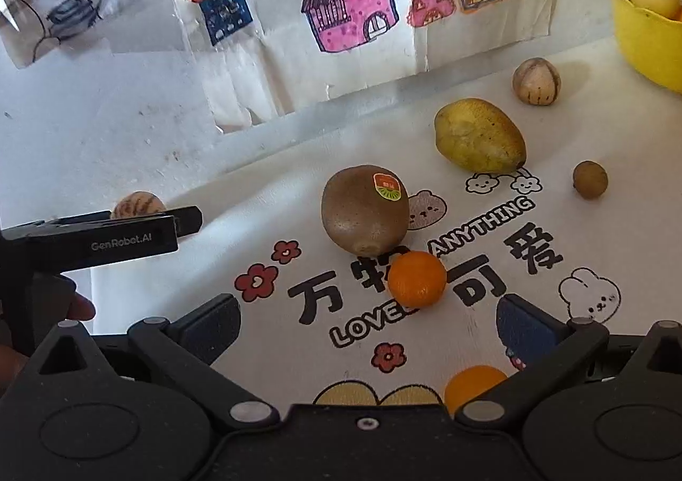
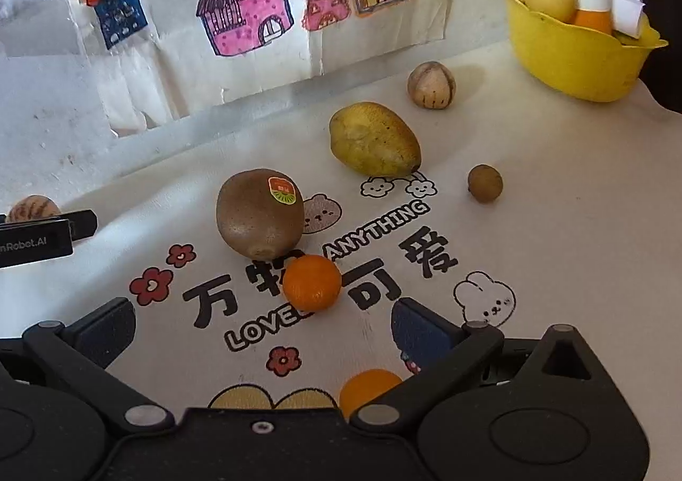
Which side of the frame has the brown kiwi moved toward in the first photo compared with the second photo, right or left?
Right.
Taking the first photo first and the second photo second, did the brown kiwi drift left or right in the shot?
Left.
